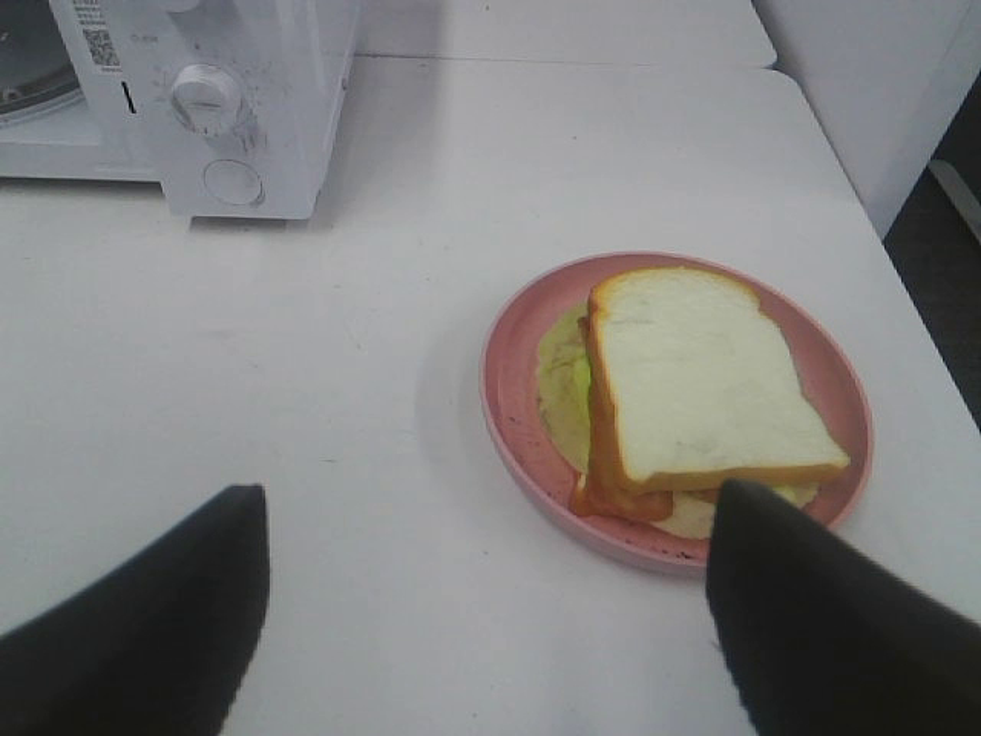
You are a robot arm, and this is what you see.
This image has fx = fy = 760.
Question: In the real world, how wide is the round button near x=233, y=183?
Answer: ~3.5 centimeters.

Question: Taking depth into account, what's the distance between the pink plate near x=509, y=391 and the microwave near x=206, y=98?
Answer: ~23.5 centimeters.

